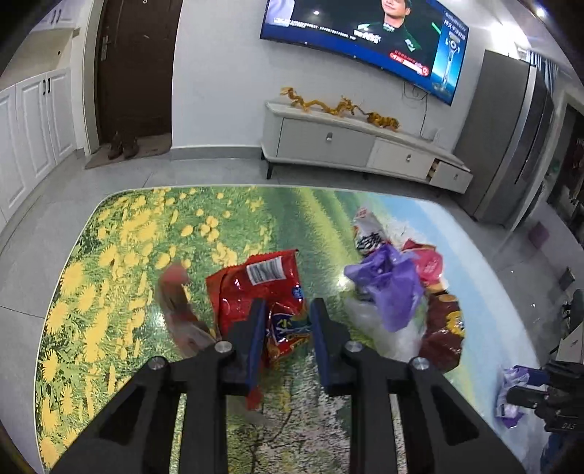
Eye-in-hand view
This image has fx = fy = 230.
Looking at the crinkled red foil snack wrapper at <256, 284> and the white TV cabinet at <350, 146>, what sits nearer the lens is the crinkled red foil snack wrapper.
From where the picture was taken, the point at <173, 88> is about ninety-six centimetres away.
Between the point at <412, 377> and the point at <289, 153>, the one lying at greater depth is the point at <289, 153>.
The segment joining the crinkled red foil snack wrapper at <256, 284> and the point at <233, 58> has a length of one hundred thirty-nine centimetres.
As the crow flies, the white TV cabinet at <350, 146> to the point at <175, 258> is one hundred twenty-six centimetres.
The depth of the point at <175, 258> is eighteen centimetres.
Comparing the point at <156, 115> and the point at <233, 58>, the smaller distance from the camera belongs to the point at <233, 58>.
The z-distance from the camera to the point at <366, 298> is sixteen centimetres.
